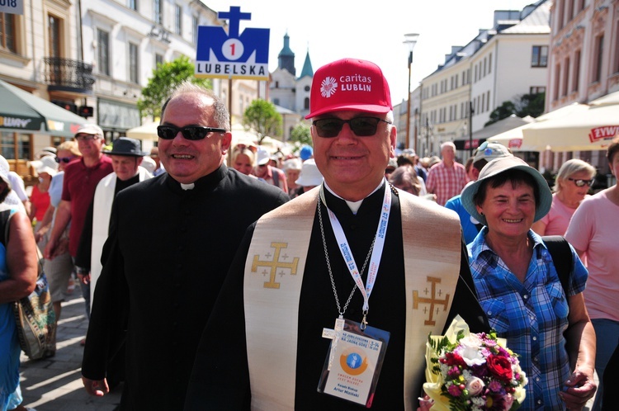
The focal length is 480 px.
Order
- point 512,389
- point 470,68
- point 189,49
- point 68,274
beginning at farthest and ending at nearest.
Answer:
point 470,68
point 189,49
point 68,274
point 512,389

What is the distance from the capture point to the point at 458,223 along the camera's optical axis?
71.9 inches

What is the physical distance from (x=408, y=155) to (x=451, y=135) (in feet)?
166

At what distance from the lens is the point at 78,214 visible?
5.07m

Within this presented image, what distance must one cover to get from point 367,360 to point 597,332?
7.99 feet

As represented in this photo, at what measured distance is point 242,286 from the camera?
6.04ft

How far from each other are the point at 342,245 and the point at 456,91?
60350 millimetres

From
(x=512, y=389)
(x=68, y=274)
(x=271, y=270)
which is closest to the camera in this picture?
(x=512, y=389)

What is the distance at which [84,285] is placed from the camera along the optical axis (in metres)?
5.07

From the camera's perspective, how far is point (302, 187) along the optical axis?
6.25 metres

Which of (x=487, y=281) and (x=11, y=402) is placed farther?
(x=11, y=402)

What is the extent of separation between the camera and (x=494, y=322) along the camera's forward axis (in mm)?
2197

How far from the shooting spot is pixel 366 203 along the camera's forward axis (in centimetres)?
187

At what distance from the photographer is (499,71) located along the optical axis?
4200 centimetres

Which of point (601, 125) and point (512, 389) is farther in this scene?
point (601, 125)

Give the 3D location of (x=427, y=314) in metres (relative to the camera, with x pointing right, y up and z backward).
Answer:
(0.42, -0.38, -1.71)

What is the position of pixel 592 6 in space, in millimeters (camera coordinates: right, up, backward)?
(12870, 9074, -21969)

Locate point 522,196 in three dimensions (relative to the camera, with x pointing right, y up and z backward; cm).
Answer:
(106, 5, -241)

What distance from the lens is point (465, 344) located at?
1.54 m

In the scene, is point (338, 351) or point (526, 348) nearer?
point (338, 351)

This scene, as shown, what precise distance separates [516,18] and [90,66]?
46.4 m

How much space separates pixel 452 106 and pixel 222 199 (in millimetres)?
61136

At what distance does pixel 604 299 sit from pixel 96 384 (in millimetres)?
3270
